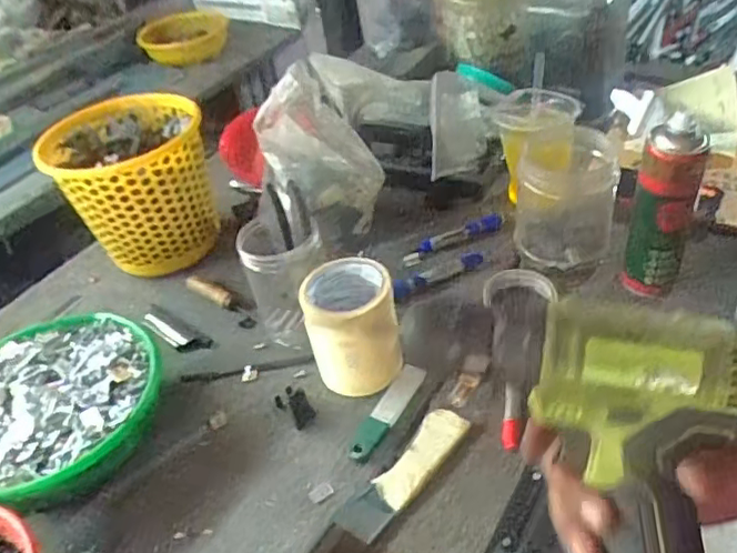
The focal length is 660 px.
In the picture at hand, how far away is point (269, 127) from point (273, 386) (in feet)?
0.945

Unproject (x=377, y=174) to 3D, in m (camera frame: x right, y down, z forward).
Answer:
(0.013, -0.134, 0.873)

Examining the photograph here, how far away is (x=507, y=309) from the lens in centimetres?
79.6

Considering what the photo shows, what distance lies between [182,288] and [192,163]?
0.518ft

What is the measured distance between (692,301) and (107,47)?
3.982 ft

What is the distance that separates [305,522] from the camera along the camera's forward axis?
604mm

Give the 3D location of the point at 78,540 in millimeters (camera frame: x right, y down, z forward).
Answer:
(-258, 236, 610)

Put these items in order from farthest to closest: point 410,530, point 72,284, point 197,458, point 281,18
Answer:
point 281,18, point 72,284, point 197,458, point 410,530

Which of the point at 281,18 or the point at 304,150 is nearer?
the point at 304,150

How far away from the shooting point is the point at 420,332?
797 mm

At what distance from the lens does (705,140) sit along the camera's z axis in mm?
640

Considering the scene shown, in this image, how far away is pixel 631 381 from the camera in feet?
0.976

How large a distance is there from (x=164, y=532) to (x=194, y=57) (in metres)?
1.163

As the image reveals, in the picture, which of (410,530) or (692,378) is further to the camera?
(410,530)

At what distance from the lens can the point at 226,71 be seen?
1.526 meters

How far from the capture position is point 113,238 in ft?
2.753

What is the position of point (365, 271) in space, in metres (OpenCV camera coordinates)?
(-0.002, -0.005, 0.697)

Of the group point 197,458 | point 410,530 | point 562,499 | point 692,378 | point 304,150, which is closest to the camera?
point 692,378

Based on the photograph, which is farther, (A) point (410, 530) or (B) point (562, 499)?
(A) point (410, 530)

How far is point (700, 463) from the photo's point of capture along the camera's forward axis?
0.950 ft

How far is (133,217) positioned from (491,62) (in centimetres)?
69.8

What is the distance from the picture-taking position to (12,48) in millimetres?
1428

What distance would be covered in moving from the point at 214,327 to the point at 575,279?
1.462 feet
